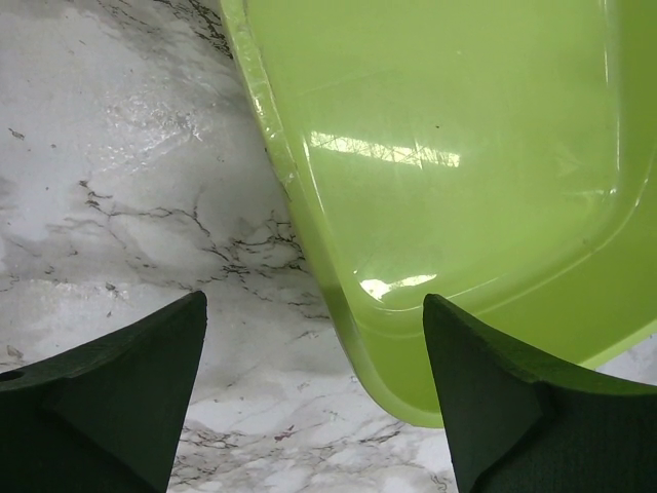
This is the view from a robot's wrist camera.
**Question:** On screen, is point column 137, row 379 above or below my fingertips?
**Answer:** below

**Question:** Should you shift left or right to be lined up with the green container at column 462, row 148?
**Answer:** right

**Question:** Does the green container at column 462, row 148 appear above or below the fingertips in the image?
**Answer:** above

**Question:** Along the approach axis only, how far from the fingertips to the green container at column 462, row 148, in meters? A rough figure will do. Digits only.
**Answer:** 0.13

